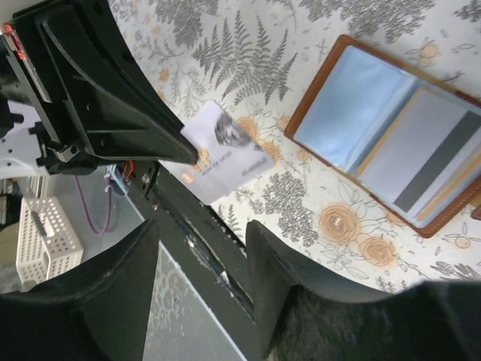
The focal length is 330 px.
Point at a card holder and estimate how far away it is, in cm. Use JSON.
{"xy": [382, 122], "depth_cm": 26.8}
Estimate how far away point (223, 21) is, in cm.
38.7
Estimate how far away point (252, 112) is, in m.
0.38
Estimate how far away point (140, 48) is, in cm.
51.5
